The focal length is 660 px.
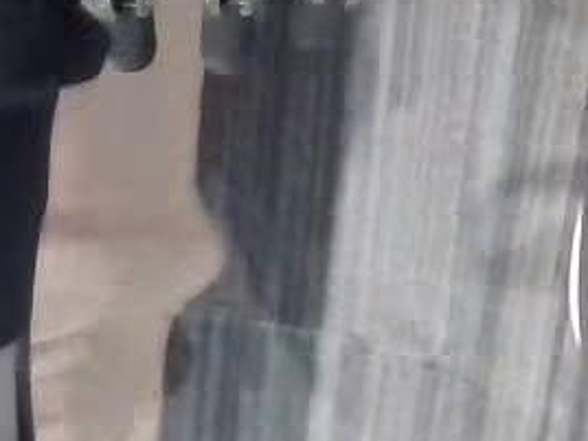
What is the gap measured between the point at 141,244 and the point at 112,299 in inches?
1.57

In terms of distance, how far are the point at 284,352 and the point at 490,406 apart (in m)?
0.183

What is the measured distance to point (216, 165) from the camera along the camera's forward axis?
0.667 m

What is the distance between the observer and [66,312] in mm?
370

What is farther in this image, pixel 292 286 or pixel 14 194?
pixel 292 286

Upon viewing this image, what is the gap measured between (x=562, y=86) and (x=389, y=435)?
335mm

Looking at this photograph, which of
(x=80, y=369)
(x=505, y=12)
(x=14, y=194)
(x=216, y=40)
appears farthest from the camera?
(x=505, y=12)

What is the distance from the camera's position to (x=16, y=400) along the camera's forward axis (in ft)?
0.216

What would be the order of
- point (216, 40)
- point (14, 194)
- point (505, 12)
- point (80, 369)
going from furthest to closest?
point (505, 12), point (80, 369), point (216, 40), point (14, 194)

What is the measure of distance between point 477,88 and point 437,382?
25.6 cm

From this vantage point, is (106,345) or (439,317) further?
(439,317)

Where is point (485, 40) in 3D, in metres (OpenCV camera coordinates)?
(0.150, -0.146, 0.579)

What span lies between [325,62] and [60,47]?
1.898 feet

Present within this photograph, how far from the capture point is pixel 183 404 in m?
0.716

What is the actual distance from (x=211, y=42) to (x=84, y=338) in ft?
0.893

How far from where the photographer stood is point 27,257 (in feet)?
0.209

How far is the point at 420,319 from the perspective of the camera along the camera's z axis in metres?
0.627

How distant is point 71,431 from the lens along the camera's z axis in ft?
1.298

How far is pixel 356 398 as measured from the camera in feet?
2.150

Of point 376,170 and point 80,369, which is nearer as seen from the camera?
point 80,369

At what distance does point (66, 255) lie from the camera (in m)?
0.365

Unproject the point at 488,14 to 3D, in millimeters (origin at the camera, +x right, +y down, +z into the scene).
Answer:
(151, -166, 575)

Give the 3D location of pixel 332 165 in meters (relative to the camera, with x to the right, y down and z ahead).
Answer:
(0.033, -0.051, 0.631)
